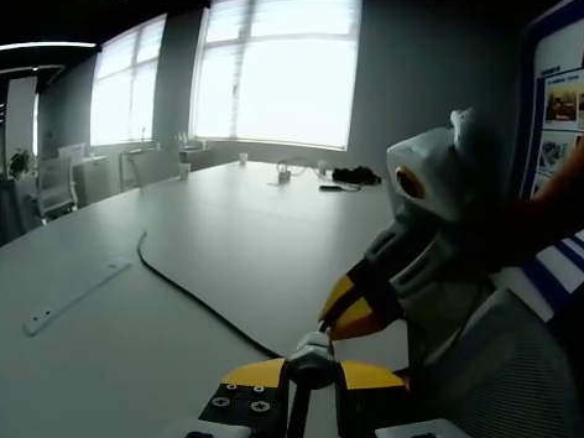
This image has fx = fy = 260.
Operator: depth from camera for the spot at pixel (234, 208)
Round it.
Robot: Around 36 in.
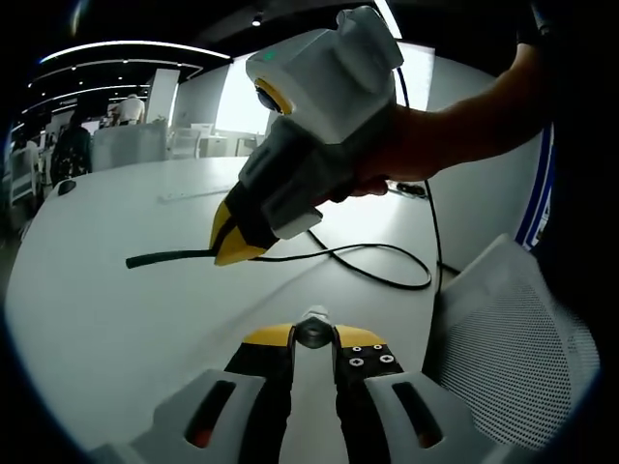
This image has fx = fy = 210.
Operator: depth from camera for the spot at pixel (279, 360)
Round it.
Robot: Around 3 in.
